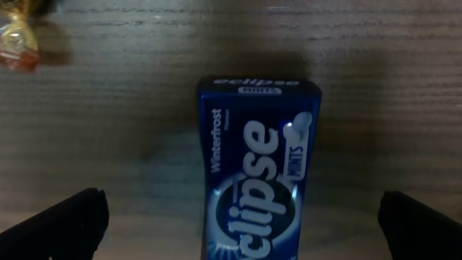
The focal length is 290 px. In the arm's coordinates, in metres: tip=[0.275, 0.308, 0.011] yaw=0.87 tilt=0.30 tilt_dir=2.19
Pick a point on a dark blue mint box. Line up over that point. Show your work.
Dark blue mint box: pixel (257, 111)
Going straight down, the gripper lands at: (249, 148)
Error right in the image ≈ 0.004 m
Error up in the image ≈ 0.027 m
Image right, in the arm's axes = (cos(yaw), sin(yaw)) = (cos(0.87), sin(0.87)) = (0.645, 0.764)
Image up, in the arm's axes = (-sin(yaw), cos(yaw)) = (-0.764, 0.645)
Move = error right × image right + error up × image up = 0.004 × (0.645, 0.764) + 0.027 × (-0.764, 0.645) = (-0.018, 0.020) m
Target = tip + move = (0.275, 0.308) + (-0.018, 0.020) = (0.257, 0.328) m
Length of the move = √((-0.018)² + 0.020²) = 0.027 m
Lined up already (within 0.02 m)? 0.027 ≥ 0.02, so no
